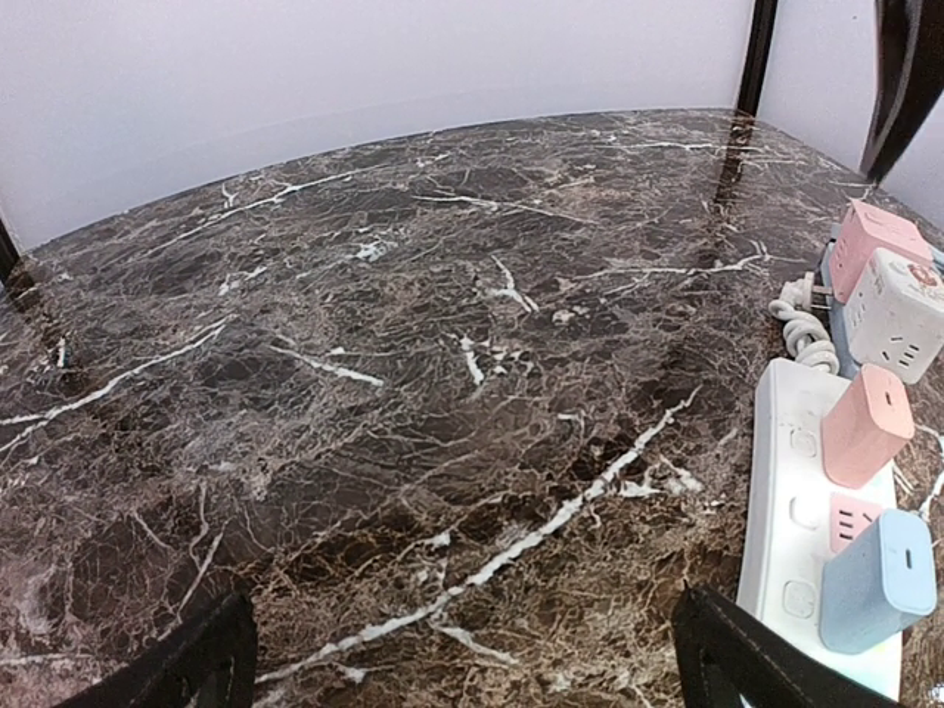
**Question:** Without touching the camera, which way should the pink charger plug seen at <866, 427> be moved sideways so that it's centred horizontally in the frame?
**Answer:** left

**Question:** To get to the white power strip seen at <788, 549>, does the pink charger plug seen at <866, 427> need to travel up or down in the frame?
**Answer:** down

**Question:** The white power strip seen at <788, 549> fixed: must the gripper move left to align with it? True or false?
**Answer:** false

